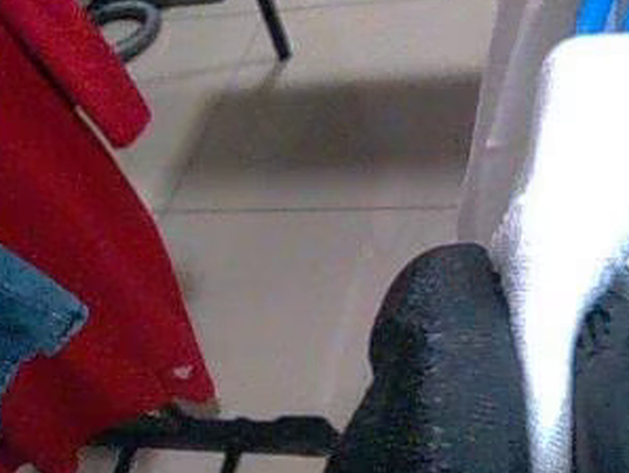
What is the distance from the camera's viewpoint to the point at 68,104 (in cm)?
75.8

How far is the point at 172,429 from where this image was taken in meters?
1.12

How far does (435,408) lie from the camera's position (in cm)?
6.3

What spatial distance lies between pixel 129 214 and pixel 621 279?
2.619 feet

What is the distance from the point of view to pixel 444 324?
0.07m

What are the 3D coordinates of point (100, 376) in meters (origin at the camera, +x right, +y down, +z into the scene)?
(-0.218, 0.146, 0.931)

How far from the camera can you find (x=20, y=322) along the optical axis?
2.166 feet

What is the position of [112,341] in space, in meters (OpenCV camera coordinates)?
(-0.200, 0.106, 0.904)

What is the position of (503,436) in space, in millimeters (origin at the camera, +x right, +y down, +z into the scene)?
(14, 15, 61)

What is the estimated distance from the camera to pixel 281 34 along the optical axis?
157.0 centimetres

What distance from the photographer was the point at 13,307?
648 millimetres

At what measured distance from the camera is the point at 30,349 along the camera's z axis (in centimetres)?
68.9

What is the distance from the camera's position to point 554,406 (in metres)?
0.07

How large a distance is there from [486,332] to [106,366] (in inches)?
35.17
